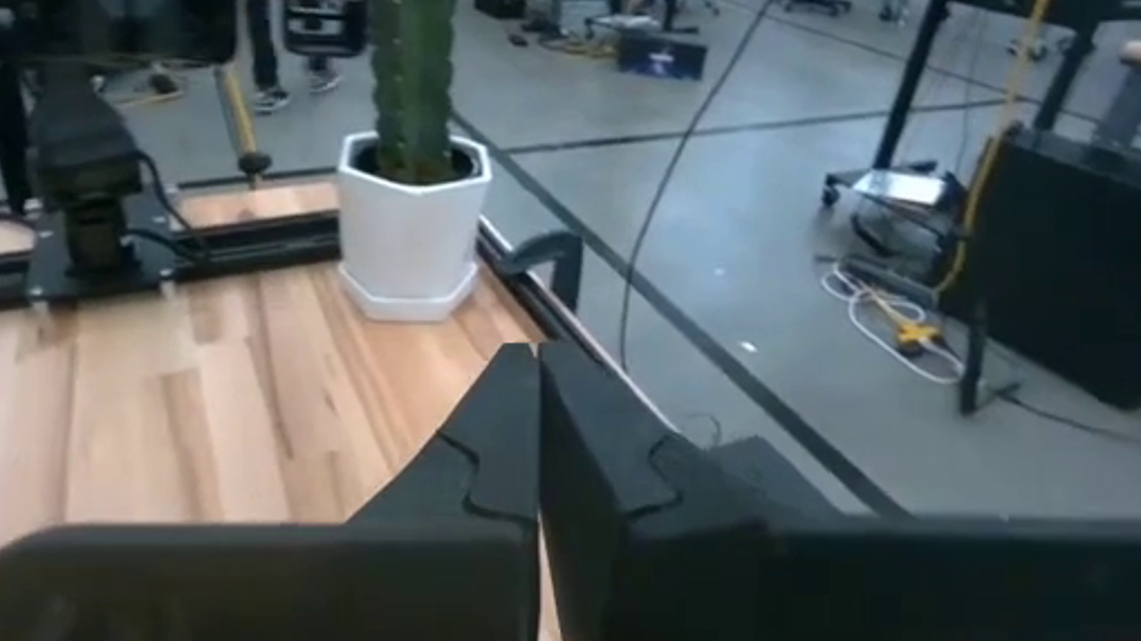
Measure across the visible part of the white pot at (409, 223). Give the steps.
Real size ≈ 12.1 cm
Edge pixels: (340, 225), (477, 232)
Apparent size = √((477 - 340)² + (232 - 225)²) = 137 px
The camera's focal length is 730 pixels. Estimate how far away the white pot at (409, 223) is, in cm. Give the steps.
Distance = focal length × real size / apparent size = 730 × 12.1 / 137 = 64.5 cm
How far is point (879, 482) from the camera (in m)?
1.684
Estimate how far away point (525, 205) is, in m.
2.899
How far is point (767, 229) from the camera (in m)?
2.811
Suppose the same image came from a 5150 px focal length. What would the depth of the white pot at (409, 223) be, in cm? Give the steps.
Distance = focal length × real size / apparent size = 5150 × 12.1 / 137 = 454.9 cm
